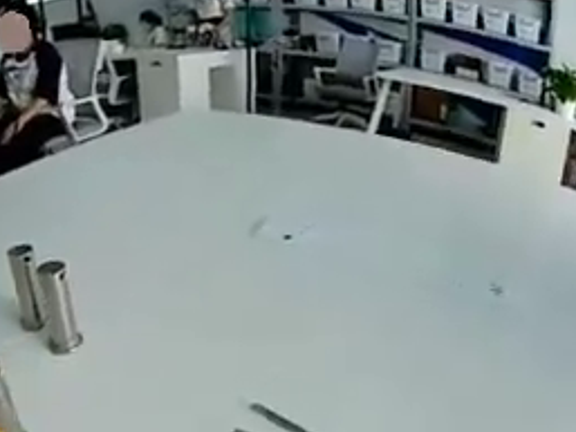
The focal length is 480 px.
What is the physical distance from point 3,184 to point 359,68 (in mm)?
4857

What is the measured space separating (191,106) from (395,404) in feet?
11.643

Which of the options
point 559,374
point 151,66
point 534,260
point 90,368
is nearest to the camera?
point 90,368

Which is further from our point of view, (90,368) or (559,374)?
(559,374)

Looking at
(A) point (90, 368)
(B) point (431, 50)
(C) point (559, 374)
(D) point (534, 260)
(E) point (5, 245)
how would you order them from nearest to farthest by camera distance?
(A) point (90, 368) < (C) point (559, 374) < (E) point (5, 245) < (D) point (534, 260) < (B) point (431, 50)

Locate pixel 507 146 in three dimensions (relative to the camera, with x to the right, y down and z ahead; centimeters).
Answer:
(129.3, -45.2, 255.7)

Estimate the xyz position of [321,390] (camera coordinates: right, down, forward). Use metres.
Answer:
(0.025, 0.111, 0.295)

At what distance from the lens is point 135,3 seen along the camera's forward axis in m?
5.577

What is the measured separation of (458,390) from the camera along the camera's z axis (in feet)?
1.016

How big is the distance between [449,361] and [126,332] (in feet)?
0.808

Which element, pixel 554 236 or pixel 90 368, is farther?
pixel 554 236

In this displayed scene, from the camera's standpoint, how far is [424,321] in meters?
0.385

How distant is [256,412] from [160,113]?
3.546 m

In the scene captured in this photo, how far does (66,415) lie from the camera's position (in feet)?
0.803

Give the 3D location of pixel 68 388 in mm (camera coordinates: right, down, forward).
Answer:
(-139, 109, 267)

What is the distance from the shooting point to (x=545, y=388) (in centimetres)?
32.0

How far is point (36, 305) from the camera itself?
0.317 metres

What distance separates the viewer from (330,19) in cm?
519.0

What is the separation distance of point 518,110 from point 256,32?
256.6cm

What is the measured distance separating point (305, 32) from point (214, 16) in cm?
127.6

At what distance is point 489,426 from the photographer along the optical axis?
0.915 feet

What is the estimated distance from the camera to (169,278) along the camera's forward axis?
1.335 feet

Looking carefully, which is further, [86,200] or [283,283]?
[86,200]
